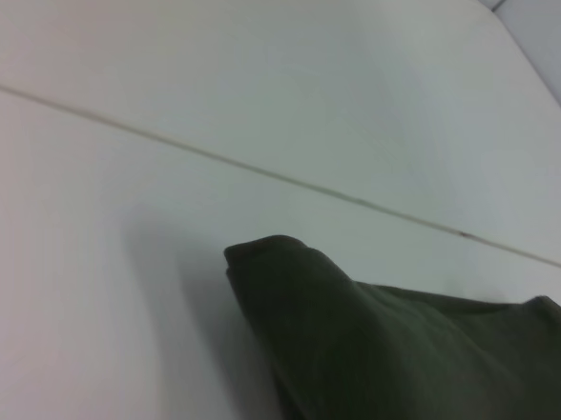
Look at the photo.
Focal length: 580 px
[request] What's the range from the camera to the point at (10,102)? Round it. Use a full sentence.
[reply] The point at (10,102) has a depth from the camera of 0.24 m.
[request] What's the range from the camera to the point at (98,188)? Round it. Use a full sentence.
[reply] The point at (98,188) has a depth from the camera of 0.24 m.
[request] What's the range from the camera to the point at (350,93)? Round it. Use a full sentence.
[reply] The point at (350,93) has a depth from the camera of 0.46 m.
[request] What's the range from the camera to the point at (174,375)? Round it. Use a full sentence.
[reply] The point at (174,375) has a depth from the camera of 0.21 m.
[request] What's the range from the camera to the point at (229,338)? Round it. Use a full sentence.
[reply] The point at (229,338) has a depth from the camera of 0.23 m.
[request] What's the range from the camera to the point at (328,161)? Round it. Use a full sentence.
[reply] The point at (328,161) has a depth from the camera of 0.38 m.
